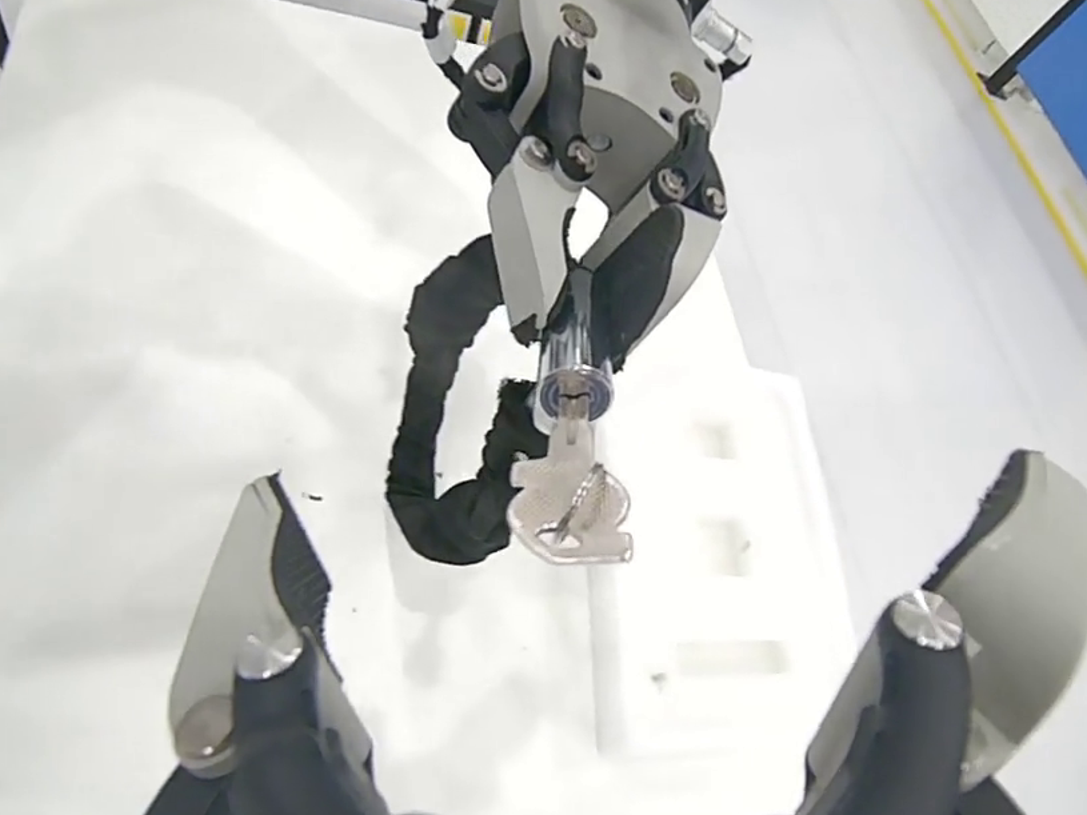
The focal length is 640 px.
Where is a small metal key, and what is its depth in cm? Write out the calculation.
Position in the image: (567, 507)
Endpoints: (560, 411), (571, 562)
Apparent size = √((571 - 560)² + (562 - 411)²) = 151 px
True size ≈ 3.7 cm
Distance from the camera = focal length · true size / apparent size = 640 · 3.7 / 151 = 15.7 cm
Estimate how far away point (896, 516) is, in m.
1.47
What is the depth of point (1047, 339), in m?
2.12
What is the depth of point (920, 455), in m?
1.59
